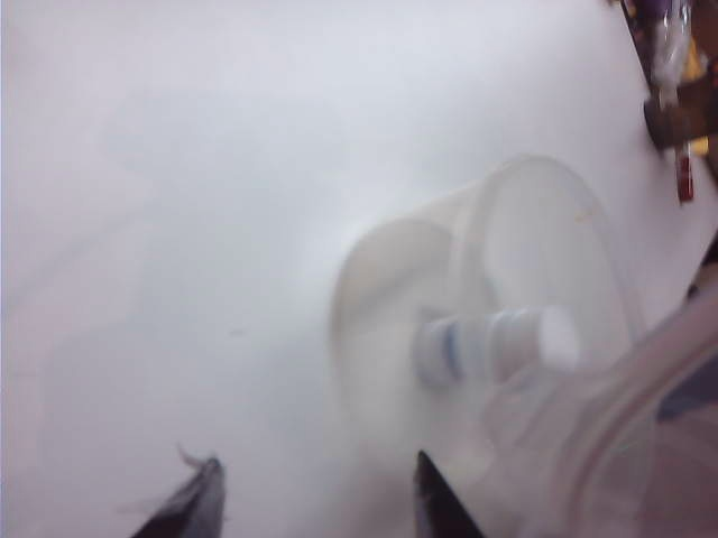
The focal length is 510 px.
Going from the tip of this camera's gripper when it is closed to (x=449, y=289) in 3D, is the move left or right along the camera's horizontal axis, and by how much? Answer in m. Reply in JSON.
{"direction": "right", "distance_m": 0.053}

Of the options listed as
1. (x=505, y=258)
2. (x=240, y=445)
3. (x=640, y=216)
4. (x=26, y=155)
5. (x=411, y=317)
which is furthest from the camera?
(x=640, y=216)

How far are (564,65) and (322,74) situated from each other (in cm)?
32.1

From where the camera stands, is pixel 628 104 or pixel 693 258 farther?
pixel 693 258

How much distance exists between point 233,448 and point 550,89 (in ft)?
1.281

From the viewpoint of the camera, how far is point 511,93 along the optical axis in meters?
0.377

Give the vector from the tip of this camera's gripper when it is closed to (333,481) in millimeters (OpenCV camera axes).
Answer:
(-4, 45, 106)

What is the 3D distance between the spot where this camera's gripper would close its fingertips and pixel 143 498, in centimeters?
8.5

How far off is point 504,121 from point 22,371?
1.057ft

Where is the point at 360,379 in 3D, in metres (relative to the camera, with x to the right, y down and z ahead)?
(-0.003, 0.047, 0.220)

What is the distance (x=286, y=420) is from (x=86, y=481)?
0.224ft

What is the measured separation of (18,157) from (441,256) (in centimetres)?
19.4

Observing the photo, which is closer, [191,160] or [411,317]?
[191,160]

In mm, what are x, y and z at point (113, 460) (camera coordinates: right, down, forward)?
(-73, 55, 147)

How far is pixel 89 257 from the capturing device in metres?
0.152

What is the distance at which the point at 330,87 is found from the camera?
0.239 metres

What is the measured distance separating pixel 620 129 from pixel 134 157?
542mm

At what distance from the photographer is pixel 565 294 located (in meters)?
0.382

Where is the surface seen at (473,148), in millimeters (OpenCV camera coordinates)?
(67, -78, 325)

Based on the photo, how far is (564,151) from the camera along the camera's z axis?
0.434 meters

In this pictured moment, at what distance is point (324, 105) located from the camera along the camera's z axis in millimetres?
235

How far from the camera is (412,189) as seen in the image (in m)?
0.271

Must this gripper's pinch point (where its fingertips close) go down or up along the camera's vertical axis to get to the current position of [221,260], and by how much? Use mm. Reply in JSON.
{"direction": "up", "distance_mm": 41}

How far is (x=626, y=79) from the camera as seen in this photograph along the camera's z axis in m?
0.613

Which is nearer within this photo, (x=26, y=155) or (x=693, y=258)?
(x=26, y=155)

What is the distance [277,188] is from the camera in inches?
8.14

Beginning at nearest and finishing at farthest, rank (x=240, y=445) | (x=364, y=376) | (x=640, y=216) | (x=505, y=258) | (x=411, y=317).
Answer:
(x=240, y=445), (x=364, y=376), (x=411, y=317), (x=505, y=258), (x=640, y=216)
